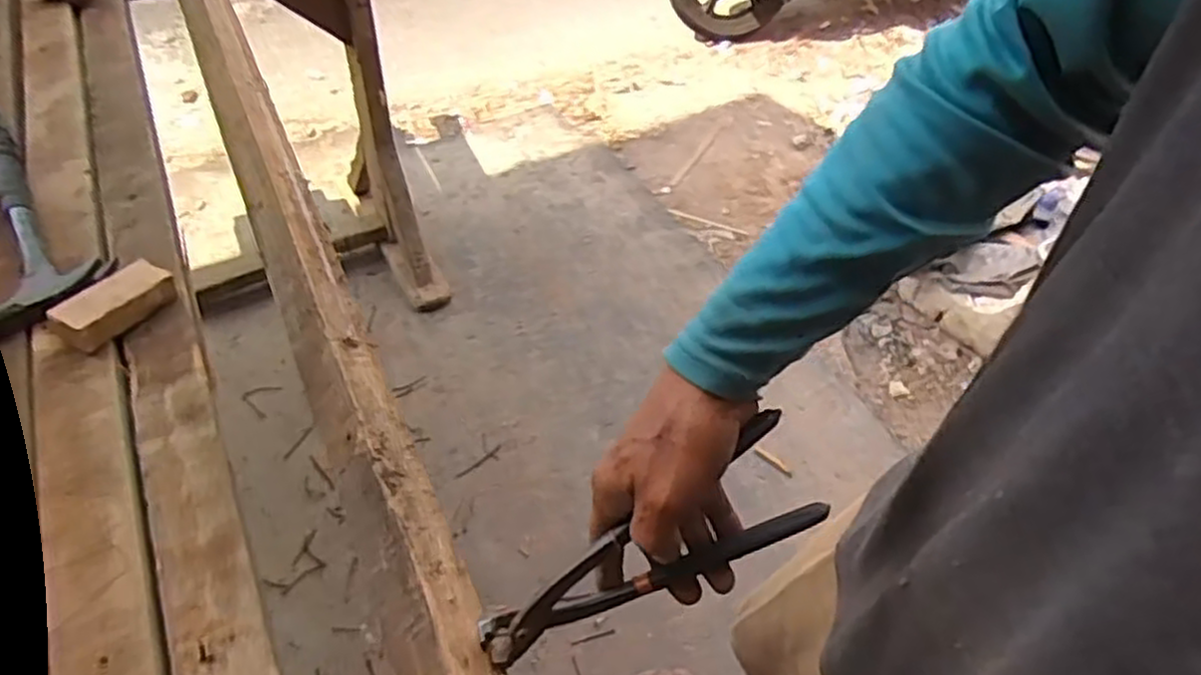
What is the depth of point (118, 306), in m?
0.613
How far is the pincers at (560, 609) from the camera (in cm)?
44.7
